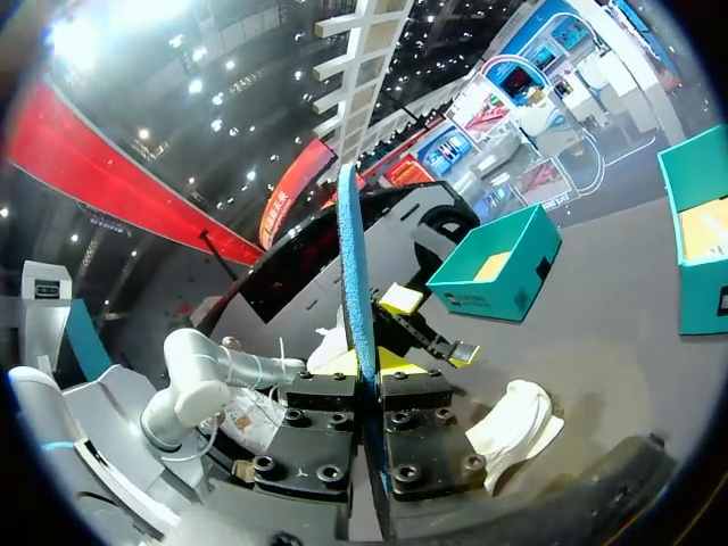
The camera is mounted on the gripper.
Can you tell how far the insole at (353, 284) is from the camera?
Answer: 0.10 m.
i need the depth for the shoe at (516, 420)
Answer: 0.22 m.
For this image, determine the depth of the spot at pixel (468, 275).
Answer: 0.86 m.
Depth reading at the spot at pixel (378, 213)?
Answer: 2.84 m.
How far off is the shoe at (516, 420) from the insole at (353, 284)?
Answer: 0.31 m.
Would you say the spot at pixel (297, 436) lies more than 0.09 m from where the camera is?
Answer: No.
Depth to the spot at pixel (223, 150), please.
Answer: 4.77 m.
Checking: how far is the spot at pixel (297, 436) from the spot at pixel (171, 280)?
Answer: 7.81 m.
